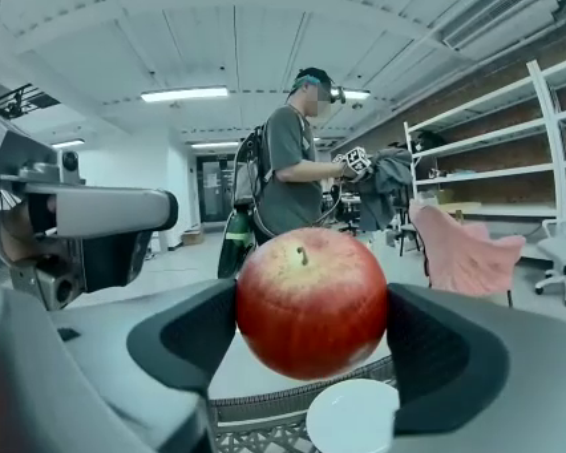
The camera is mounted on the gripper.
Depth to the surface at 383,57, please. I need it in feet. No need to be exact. 6 feet
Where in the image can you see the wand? can't see any wand
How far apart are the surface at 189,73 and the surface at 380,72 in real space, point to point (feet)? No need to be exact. 10 feet
